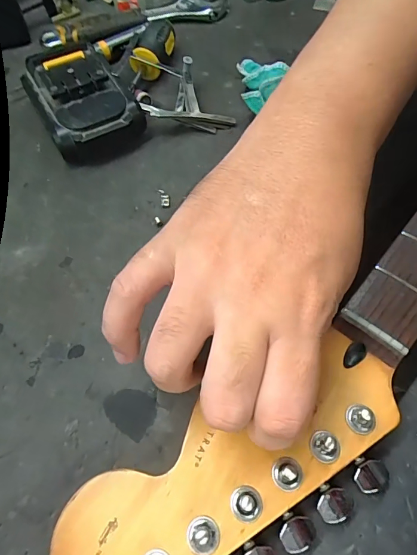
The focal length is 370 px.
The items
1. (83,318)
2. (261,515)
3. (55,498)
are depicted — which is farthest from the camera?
(83,318)

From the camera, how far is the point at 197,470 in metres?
0.18

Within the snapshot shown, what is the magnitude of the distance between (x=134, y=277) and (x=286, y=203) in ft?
0.24

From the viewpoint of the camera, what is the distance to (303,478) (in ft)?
0.59

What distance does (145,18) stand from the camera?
1.287 ft

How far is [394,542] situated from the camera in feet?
0.62

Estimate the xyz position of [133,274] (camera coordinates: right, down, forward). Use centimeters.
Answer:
(-3.3, -0.1, 16.3)

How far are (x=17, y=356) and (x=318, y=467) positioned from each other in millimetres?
186

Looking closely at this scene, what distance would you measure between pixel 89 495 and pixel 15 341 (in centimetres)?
10.9

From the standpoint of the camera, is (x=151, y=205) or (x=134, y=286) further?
(x=151, y=205)

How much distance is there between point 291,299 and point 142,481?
0.385 feet

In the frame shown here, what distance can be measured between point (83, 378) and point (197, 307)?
0.11 m

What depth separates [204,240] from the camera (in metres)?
0.16

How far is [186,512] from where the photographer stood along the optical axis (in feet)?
0.58

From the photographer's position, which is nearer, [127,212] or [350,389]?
[350,389]

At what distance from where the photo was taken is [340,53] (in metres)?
0.18

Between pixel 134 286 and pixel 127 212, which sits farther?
pixel 127 212

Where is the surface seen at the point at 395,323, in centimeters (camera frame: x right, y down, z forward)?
(10.4, 2.6, 20.7)

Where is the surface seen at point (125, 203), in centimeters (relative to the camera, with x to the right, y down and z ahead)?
(-6.4, -5.8, 28.9)

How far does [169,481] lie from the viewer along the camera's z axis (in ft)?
0.60

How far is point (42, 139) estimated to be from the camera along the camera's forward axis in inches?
12.61

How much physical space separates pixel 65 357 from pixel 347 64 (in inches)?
8.89

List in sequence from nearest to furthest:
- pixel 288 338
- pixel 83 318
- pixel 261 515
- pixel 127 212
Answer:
1. pixel 288 338
2. pixel 261 515
3. pixel 83 318
4. pixel 127 212
